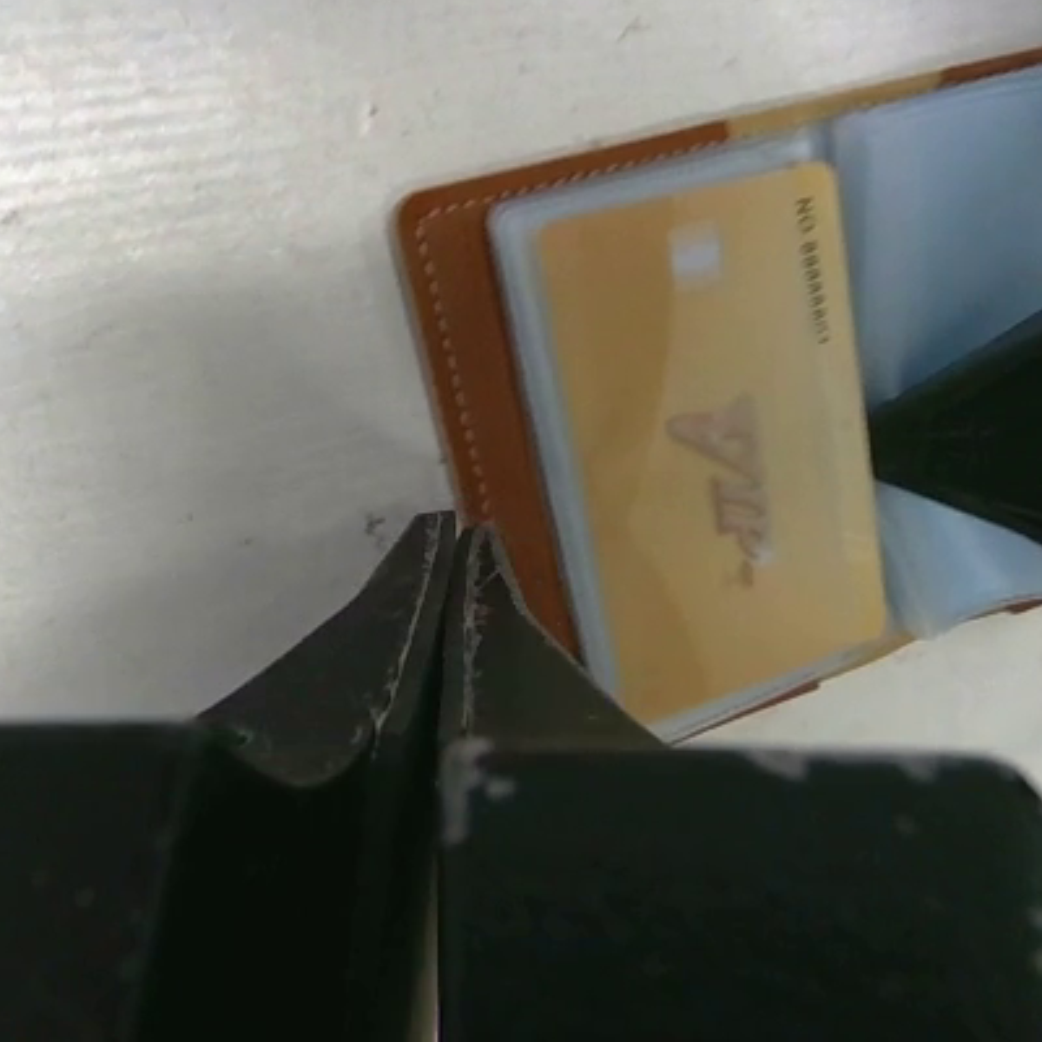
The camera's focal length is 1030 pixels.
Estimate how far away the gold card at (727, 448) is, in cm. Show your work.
True size ~ 8.6 cm
Edges: (679, 193), (772, 684)
Apparent size = sqrt((772 - 679)**2 + (684 - 193)**2) = 500 px
Depth = focal length * true size / apparent size = 1030 * 8.6 / 500 = 17.7 cm
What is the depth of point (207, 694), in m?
0.157
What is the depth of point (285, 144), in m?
0.150
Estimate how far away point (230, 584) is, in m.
0.156
